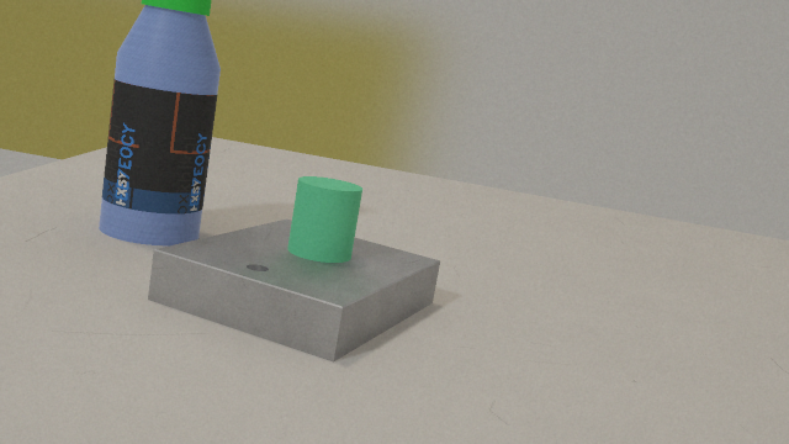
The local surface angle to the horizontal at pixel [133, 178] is 90 degrees.
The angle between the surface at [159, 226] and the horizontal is 90 degrees.
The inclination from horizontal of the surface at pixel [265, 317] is 90 degrees.
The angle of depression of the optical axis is 12 degrees.
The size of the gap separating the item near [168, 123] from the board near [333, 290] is 4 cm.
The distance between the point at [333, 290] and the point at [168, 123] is 13 cm.
